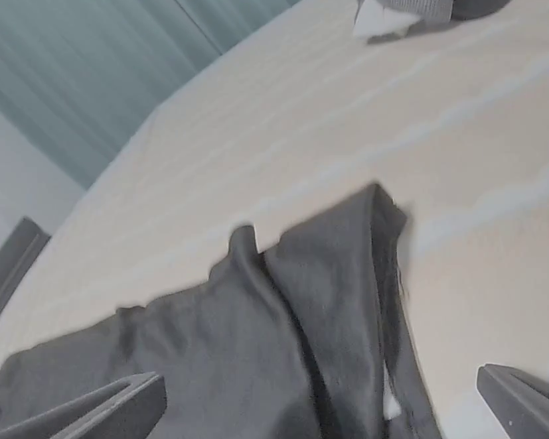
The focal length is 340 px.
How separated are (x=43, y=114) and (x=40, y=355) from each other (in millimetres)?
2234

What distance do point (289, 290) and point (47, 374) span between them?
1.044 ft

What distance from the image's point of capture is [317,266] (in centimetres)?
16.0

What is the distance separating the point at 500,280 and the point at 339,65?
304 millimetres

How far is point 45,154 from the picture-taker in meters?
2.190

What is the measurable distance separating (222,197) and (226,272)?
11.1 cm

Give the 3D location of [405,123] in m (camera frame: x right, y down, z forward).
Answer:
(0.082, -0.061, 0.203)

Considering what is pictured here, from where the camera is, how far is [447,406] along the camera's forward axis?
0.094 metres

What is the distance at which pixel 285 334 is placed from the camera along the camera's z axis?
0.150 meters

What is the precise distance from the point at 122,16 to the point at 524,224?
6.299 feet

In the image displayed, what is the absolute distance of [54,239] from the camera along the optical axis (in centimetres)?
98.4

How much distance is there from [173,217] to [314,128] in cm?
17.9

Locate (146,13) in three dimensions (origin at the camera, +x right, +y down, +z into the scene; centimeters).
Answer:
(-64.3, -98.5, 147.2)

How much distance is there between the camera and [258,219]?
243 mm

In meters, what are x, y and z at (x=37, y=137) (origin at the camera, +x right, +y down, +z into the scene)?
(-1.692, -0.556, 2.161)

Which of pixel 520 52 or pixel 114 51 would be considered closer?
pixel 520 52

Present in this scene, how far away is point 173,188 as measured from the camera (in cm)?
43.0

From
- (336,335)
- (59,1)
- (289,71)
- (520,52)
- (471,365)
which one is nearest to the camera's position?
(471,365)

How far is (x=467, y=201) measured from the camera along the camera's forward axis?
0.137 metres

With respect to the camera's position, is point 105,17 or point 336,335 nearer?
point 336,335

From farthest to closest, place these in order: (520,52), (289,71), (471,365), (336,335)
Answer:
(289,71) > (520,52) > (336,335) > (471,365)

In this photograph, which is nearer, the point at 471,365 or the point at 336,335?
the point at 471,365

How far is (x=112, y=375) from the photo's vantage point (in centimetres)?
23.3
